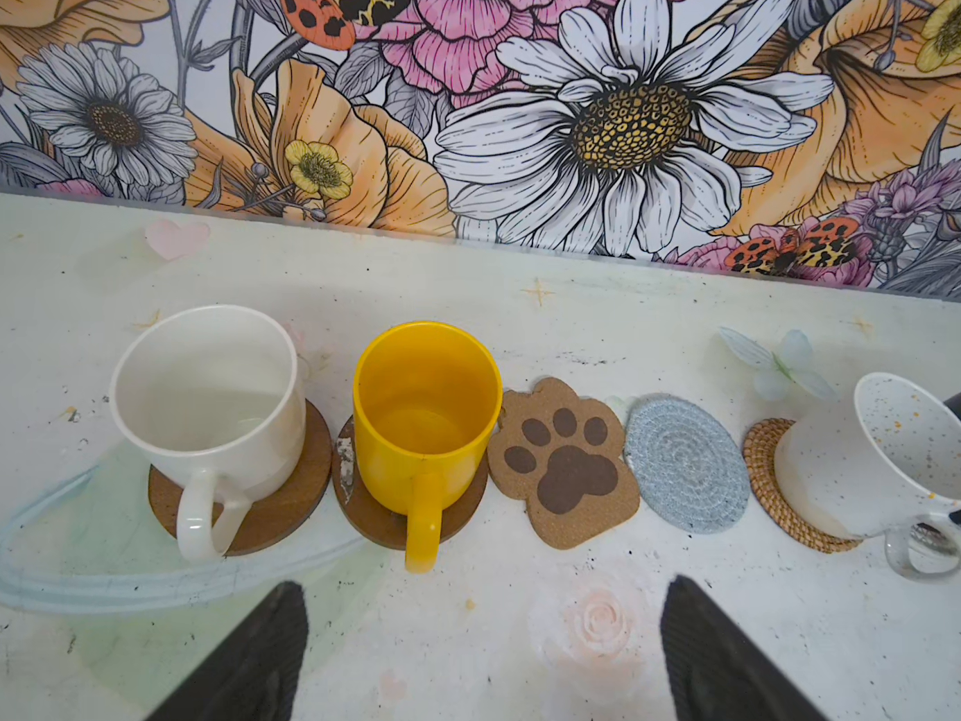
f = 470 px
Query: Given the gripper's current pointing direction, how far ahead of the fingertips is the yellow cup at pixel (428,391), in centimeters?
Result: 21.5 cm
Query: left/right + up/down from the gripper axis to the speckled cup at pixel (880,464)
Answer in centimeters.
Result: Right by 25.2 cm, down by 10.8 cm
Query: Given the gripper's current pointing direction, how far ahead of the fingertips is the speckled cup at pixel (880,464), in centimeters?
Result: 16.7 cm
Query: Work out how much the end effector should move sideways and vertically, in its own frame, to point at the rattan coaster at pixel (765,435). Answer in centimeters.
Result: Right by 24.8 cm, down by 16.3 cm
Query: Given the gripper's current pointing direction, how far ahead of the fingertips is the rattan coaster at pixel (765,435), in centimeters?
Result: 26.9 cm
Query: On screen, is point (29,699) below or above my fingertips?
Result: Below
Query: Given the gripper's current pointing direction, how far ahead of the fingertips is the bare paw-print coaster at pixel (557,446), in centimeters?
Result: 23.0 cm
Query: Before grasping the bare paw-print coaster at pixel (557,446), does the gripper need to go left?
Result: No
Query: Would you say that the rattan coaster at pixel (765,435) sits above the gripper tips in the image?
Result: Yes
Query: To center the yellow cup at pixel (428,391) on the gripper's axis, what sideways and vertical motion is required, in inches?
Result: Left by 1.5 in, down by 3.3 in
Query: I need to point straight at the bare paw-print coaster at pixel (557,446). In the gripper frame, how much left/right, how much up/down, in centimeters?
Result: Right by 5.8 cm, down by 14.2 cm
